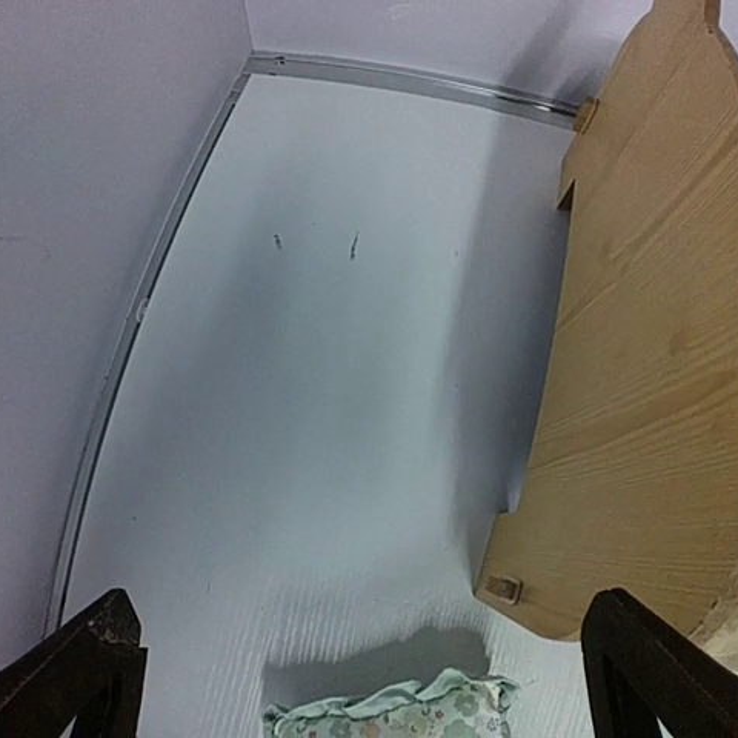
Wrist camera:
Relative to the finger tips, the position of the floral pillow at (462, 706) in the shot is lower.
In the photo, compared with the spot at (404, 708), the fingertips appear higher.
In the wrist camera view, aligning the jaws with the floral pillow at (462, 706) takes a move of 2.2 inches right and 8.4 inches down.
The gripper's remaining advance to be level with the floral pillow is 3.5 inches.
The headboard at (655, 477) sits 4.7 inches from the gripper's fingertips.
